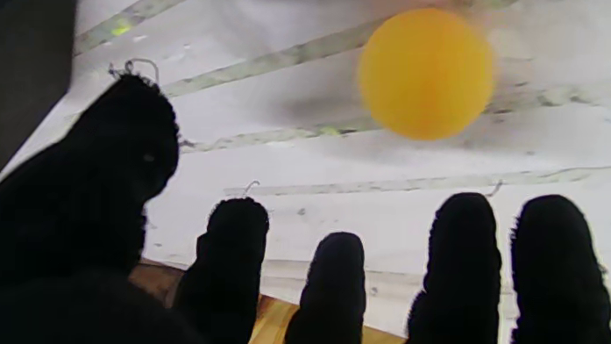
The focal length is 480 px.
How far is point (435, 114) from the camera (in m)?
0.140
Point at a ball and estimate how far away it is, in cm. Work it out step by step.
Location: (425, 70)
Edge pixels: (358, 74), (493, 74)
Size in pixels = 493 - 358 = 135 px
Actual size ≈ 3.9 cm
Distance from the camera = focal length * actual size / size in pixels = 480 * 3.9 / 135 = 13.9 cm
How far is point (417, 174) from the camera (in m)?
0.225
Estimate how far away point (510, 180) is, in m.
0.204
